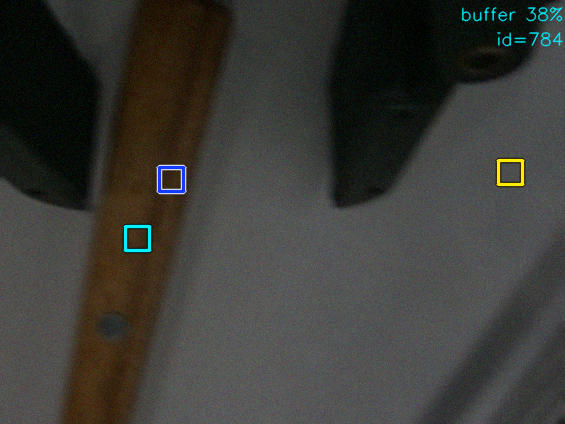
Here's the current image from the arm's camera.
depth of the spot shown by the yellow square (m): 0.113
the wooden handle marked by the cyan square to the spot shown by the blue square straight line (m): 0.013
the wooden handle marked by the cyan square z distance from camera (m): 0.103
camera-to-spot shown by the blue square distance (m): 0.101
